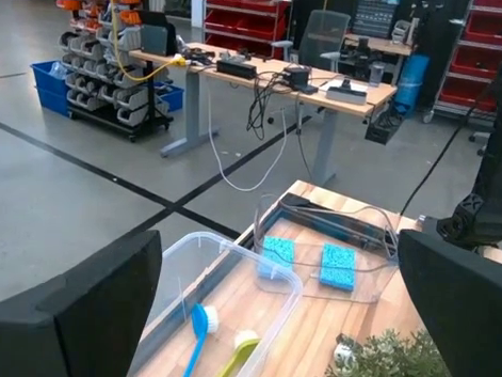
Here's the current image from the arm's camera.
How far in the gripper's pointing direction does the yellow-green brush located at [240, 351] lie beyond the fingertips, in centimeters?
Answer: 28.2 cm
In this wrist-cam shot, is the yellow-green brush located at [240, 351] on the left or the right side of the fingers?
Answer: Left
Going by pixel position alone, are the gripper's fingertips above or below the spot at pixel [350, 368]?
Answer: Above
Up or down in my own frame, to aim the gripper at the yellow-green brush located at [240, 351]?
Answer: Down
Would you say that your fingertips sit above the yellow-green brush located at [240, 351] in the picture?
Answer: Yes
